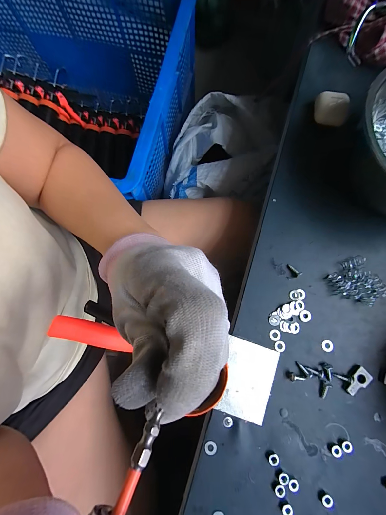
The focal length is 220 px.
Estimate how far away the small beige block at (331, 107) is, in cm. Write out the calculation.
Endpoints: (313, 109), (349, 109)
Actual size ≈ 4.8 cm
Apparent size = 349 − 313 = 36 px
Distance = focal length × actual size ÷ apparent size = 220 × 4.8 ÷ 36 = 29.3 cm
